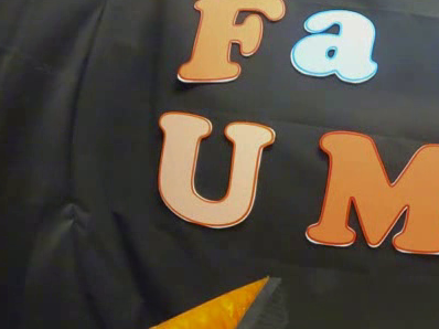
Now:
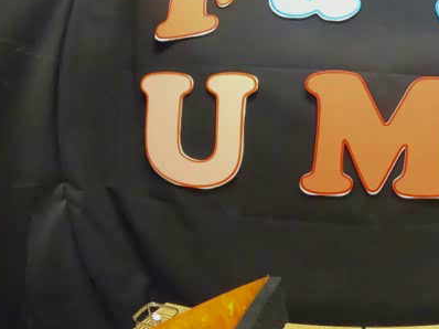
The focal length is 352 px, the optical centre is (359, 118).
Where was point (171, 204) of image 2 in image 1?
[179, 238]
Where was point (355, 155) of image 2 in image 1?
[360, 211]
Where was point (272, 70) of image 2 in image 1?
[289, 124]
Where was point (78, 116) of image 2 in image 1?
[93, 142]
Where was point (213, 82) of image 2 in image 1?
[231, 130]
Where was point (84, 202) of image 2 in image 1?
[90, 224]
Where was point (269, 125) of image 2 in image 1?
[282, 177]
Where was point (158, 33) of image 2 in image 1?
[181, 74]
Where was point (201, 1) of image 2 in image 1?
[225, 47]
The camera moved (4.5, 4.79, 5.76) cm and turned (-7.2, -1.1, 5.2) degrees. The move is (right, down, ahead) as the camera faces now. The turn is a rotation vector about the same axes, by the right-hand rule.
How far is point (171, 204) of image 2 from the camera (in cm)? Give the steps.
Match in image 1: (179, 238)
Lens distortion: too large to triangulate
Estimated depth ≈ 76.5 cm
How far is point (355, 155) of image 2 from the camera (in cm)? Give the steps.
Match in image 1: (360, 211)
Lens distortion: too large to triangulate
Estimated depth ≈ 77.9 cm
